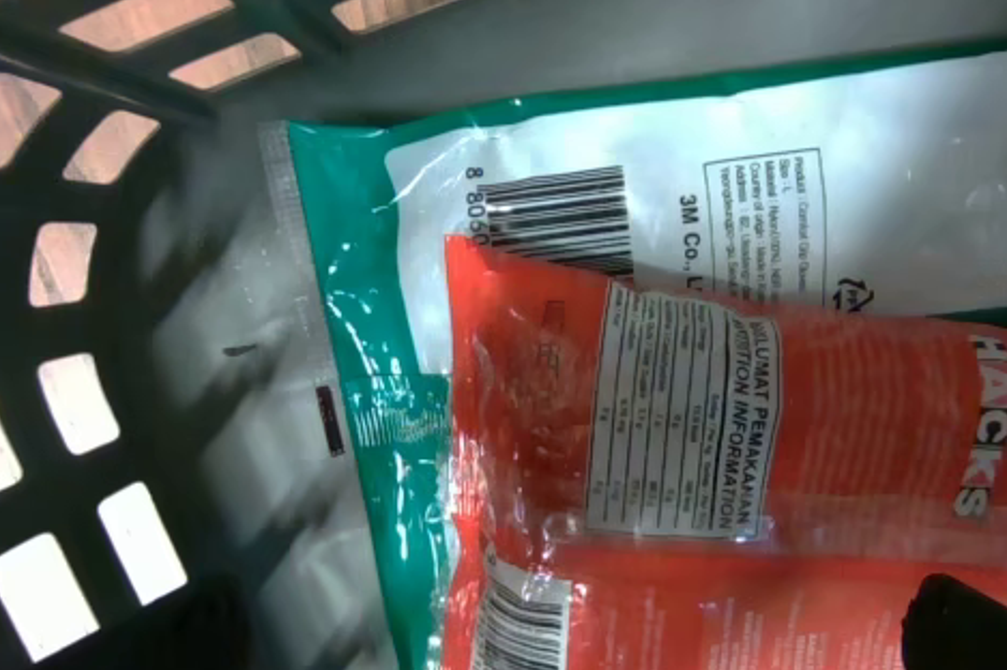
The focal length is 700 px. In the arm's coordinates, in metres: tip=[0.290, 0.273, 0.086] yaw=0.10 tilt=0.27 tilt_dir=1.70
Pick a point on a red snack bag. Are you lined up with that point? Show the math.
Red snack bag: pixel (733, 460)
Where the gripper would land: (566, 532)
Offset right in the picture ~ 0.028 m
Offset up in the picture ~ 0.014 m
Picture right, in the arm's axes = (cos(yaw), sin(yaw)) = (cos(0.10), sin(0.10)) = (0.995, 0.100)
Picture up, in the arm's axes = (-sin(yaw), cos(yaw)) = (-0.100, 0.995)
Move = offset right * picture right + offset up * picture up = 0.028 * (0.995, 0.100) + 0.014 * (-0.100, 0.995) = (0.026, 0.017) m
New position = tip + move = (0.290, 0.273) + (0.026, 0.017) = (0.316, 0.290) m
Distance to move = sqrt(0.026**2 + 0.017**2) = 0.031 m
Lined up (within 0.02 m)? 0.031 >= 0.02, so no
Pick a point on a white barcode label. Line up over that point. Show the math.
White barcode label: pixel (524, 608)
Where the gripper would land: (566, 532)
Offset right in the picture ~ -0.007 m
Offset up in the picture ~ -0.016 m
Picture right, in the arm's axes = (cos(yaw), sin(yaw)) = (cos(0.10), sin(0.10)) = (0.995, 0.100)
Picture up, in the arm's axes = (-sin(yaw), cos(yaw)) = (-0.100, 0.995)
Move = offset right * picture right + offset up * picture up = -0.007 * (0.995, 0.100) + (-0.016) * (-0.100, 0.995) = (-0.005, -0.017) m
New position = tip + move = (0.290, 0.273) + (-0.005, -0.017) = (0.285, 0.256) m
Distance to move = sqrt((-0.005)**2 + (-0.017)**2) = 0.018 m
Lined up before the move (within 0.02 m)? 0.018 < 0.02, so yes
